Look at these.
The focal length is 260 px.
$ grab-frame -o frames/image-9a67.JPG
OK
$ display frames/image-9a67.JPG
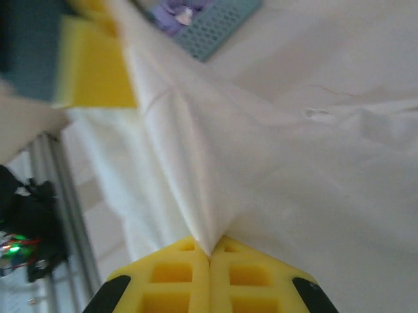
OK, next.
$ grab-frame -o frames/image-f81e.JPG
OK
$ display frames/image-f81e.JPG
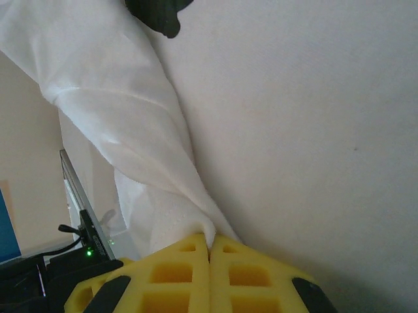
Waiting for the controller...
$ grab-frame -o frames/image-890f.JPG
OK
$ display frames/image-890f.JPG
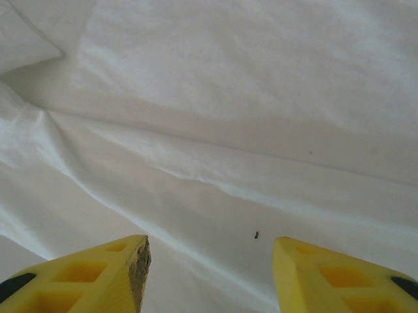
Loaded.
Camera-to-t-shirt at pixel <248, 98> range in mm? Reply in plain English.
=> The distance between the lens and the t-shirt at pixel <248, 98> is 145 millimetres.
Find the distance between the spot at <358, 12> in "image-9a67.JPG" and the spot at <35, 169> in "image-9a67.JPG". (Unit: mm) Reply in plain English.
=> A straight line from the spot at <358, 12> in "image-9a67.JPG" to the spot at <35, 169> in "image-9a67.JPG" would be 710 millimetres long.
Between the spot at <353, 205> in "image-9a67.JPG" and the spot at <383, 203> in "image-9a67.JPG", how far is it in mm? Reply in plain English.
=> The straight-line distance between the spot at <383, 203> in "image-9a67.JPG" and the spot at <353, 205> in "image-9a67.JPG" is 29 millimetres.
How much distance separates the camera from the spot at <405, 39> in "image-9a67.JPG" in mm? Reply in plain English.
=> The distance from the camera to the spot at <405, 39> in "image-9a67.JPG" is 357 millimetres.
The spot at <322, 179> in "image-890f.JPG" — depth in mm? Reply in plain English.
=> The distance between the lens and the spot at <322, 179> in "image-890f.JPG" is 134 millimetres.
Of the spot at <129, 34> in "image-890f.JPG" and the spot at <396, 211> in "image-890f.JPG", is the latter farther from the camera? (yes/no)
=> No
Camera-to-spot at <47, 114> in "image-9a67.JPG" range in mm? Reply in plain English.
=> The distance between the lens and the spot at <47, 114> in "image-9a67.JPG" is 645 millimetres.
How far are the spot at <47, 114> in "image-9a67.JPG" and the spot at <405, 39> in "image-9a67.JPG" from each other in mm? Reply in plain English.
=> A string stretched from the spot at <47, 114> in "image-9a67.JPG" to the spot at <405, 39> in "image-9a67.JPG" would measure 744 millimetres.
